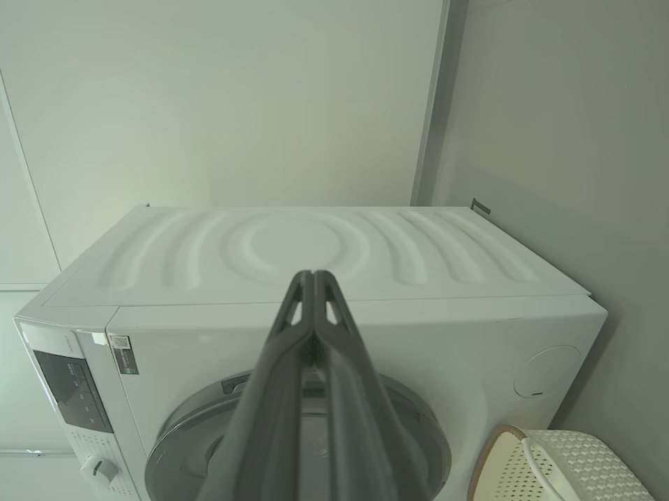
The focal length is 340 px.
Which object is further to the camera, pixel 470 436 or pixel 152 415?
pixel 470 436

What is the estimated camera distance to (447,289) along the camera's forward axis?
54.1cm

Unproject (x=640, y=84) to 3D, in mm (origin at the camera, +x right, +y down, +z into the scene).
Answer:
(414, -225, 497)

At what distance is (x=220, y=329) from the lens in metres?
0.409

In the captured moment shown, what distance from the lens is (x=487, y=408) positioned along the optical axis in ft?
1.766

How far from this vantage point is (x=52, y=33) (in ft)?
2.616

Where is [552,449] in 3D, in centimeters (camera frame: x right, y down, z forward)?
(31.8, 29.0, 49.3)

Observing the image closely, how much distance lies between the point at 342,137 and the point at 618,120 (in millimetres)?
624

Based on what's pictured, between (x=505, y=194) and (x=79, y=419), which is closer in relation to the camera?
(x=79, y=419)

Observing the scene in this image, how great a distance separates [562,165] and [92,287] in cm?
78.8

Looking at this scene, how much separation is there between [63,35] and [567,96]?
1.123 metres

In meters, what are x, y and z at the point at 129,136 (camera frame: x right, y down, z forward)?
(-0.568, -0.317, 0.906)

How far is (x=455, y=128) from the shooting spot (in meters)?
0.972

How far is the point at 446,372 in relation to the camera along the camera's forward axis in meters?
0.491

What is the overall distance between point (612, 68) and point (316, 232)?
1.708 feet

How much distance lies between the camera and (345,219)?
0.744 m

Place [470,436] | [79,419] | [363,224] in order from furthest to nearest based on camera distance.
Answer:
[363,224] → [470,436] → [79,419]

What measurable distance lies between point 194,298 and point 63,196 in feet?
2.595

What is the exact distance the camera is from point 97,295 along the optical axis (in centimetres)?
44.5

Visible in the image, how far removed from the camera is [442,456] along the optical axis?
51.2 centimetres

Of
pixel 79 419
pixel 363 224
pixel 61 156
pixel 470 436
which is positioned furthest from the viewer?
pixel 61 156

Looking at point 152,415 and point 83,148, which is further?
point 83,148

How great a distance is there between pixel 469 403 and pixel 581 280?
10.69 inches
